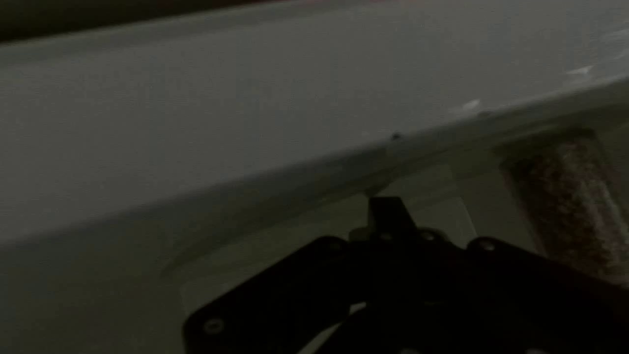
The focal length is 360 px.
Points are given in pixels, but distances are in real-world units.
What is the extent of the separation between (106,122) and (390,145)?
0.199ft

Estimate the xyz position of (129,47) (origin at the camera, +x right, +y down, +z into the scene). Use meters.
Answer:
(-0.038, -0.026, 0.073)

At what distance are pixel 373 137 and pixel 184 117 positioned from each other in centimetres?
4.1

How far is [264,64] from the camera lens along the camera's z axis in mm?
78

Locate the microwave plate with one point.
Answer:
[275,255]

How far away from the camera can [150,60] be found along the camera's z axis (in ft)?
0.24

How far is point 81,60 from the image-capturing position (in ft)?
0.23

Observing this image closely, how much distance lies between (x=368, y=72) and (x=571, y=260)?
174mm

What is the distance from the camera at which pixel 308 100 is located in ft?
0.26

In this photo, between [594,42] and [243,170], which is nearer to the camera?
[243,170]

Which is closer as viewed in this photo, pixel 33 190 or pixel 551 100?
pixel 33 190

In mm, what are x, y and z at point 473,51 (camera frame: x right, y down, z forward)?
(39, -32, 90)

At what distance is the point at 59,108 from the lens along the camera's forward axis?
0.07 m

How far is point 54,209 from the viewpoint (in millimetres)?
67

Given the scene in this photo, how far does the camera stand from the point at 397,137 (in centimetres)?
8.4

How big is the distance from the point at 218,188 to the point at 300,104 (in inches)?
0.98

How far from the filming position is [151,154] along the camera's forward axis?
7.1 centimetres
